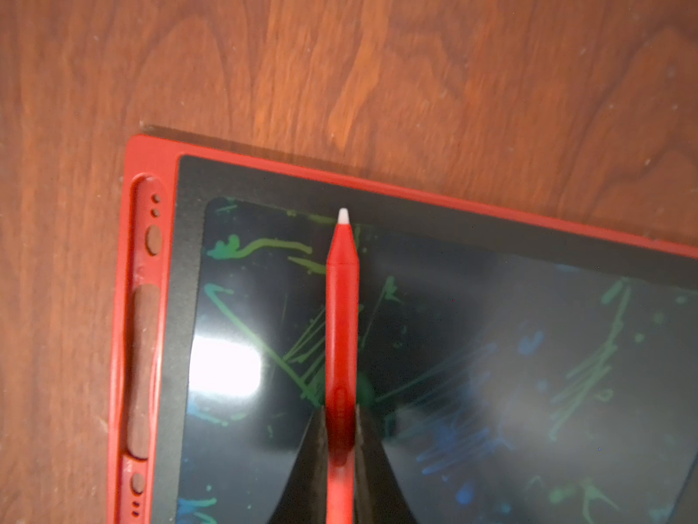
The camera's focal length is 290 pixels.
What's the camera's distance to the point at <144, 425>, in cm? Answer in JSON.
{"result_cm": 9.9}
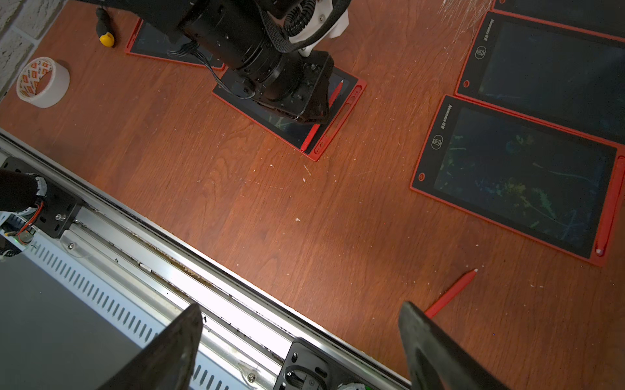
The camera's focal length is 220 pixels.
What's the camera's distance to the point at <127, 194>, in cm? Answer in JSON.
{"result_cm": 35.2}
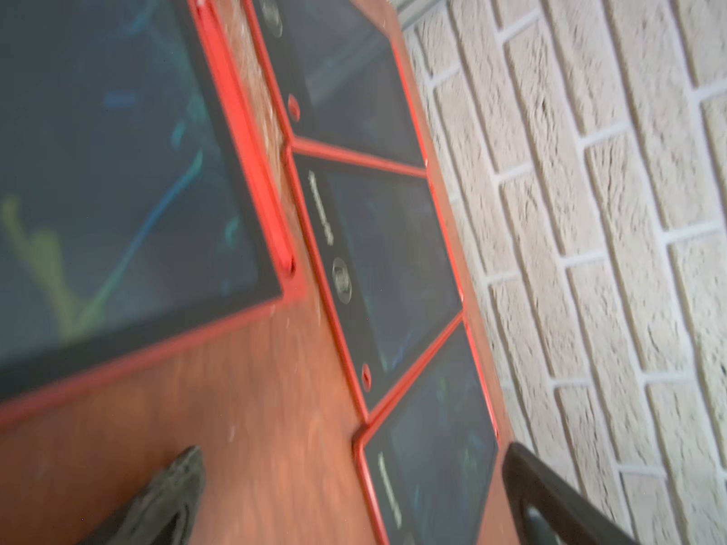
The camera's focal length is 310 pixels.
What's the camera's distance to the point at <22, 470>, in cm? Answer in JSON.
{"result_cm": 6.4}
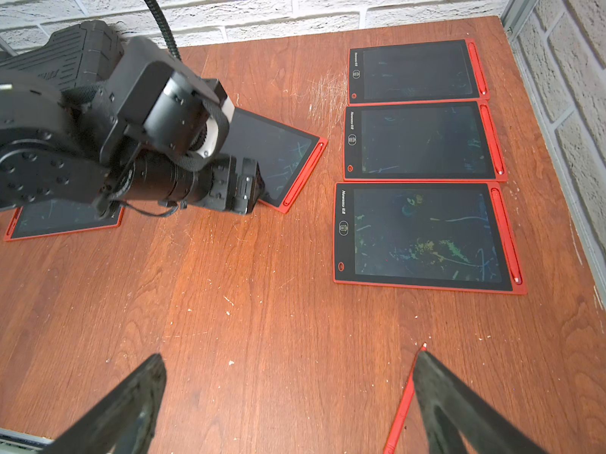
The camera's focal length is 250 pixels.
What's the camera's distance to the point at <586, 224>, in cm? Answer in JSON.
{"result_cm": 37.3}
